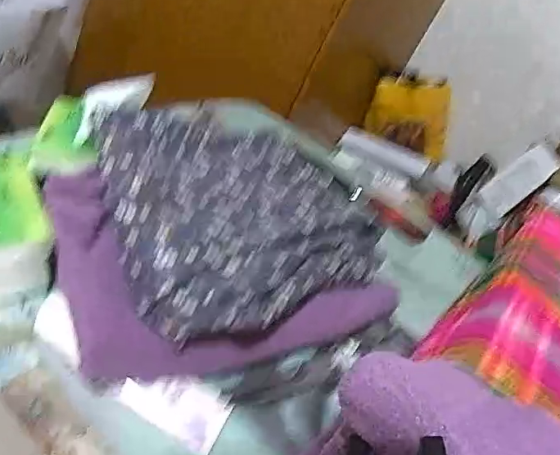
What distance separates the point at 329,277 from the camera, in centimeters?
Depth: 40.2 centimeters.

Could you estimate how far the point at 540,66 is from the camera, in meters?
About 1.260 meters from the camera.

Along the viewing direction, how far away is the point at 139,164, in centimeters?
38.0 centimeters from the camera.

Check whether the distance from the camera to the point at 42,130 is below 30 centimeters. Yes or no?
no

